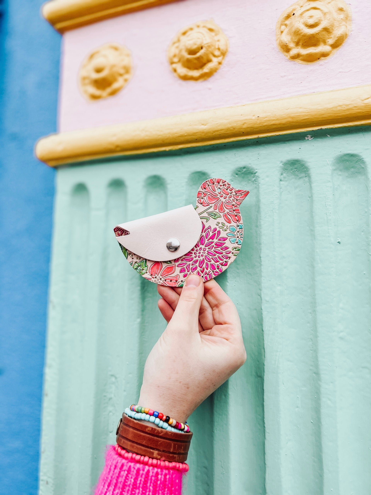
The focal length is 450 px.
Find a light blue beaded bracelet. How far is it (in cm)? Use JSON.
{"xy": [151, 420], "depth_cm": 37.0}
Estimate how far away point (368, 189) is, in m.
0.423
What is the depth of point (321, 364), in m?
0.412
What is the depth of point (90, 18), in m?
0.543
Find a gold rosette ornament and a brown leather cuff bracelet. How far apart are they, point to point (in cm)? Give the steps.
Gold rosette ornament: at (198, 51), depth: about 48.2 cm
Brown leather cuff bracelet: at (152, 440), depth: about 36.5 cm
Gap across the image: about 36.8 cm
Depth gap = 48.2 - 36.5 = 11.7 cm
Distance = sqrt(gap across the image^2 + depth gap^2) = sqrt(36.8^2 + 11.7^2) = 38.6 cm
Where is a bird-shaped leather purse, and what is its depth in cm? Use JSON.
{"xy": [187, 237], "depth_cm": 43.5}
